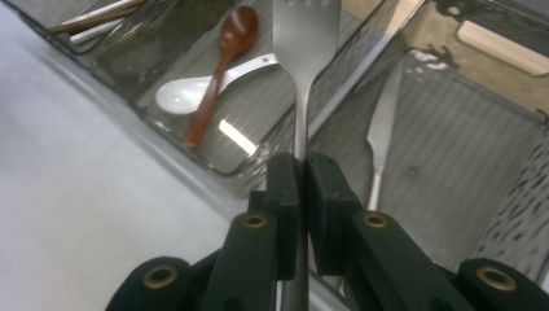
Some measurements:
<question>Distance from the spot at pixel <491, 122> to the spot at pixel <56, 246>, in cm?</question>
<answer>Roughly 42.2 centimeters.</answer>
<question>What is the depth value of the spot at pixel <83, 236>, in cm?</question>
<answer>That's 25.1 centimeters.</answer>
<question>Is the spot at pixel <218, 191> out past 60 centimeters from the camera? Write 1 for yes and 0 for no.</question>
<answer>0</answer>
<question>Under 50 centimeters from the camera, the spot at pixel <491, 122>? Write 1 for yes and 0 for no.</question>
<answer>1</answer>
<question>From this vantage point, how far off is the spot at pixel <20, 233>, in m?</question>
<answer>Maybe 0.255 meters.</answer>
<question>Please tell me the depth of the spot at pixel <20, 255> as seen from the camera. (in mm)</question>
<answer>The spot at pixel <20, 255> sits about 247 millimeters away.</answer>
